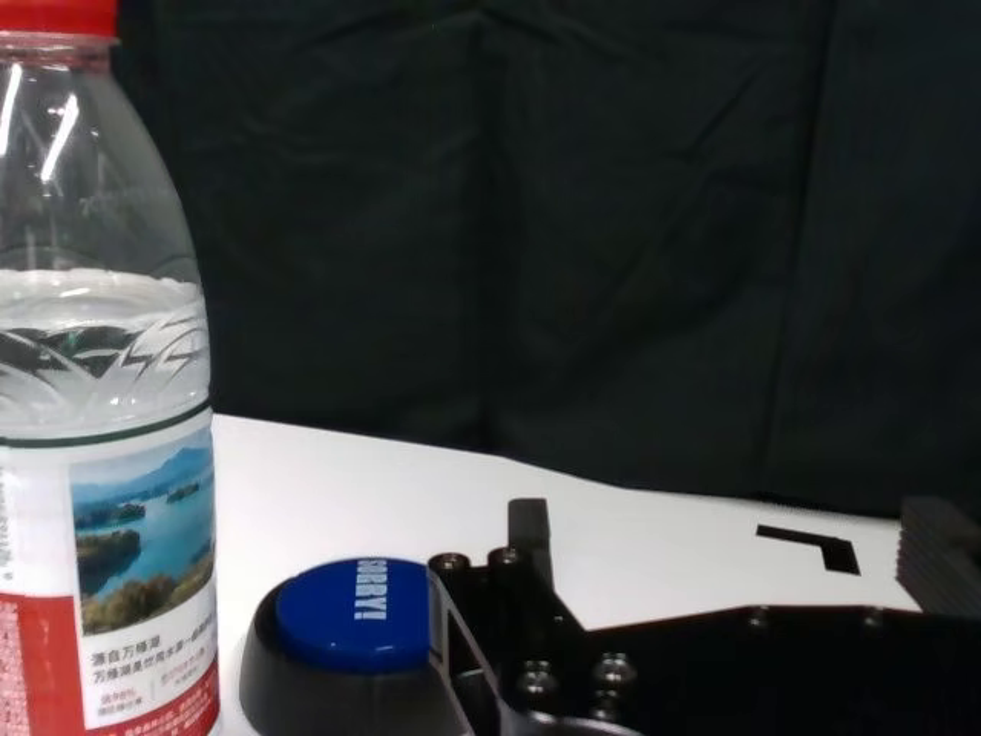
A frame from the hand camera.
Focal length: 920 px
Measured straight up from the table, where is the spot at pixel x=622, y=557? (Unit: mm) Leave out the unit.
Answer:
0
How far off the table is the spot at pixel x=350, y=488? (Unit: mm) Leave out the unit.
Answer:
0
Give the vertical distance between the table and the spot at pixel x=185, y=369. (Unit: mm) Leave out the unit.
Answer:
139
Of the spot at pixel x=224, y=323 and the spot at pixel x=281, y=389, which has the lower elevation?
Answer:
spot at pixel x=281, y=389
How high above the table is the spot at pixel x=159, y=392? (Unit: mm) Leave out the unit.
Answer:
136
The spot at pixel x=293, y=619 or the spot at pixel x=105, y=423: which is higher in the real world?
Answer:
spot at pixel x=105, y=423
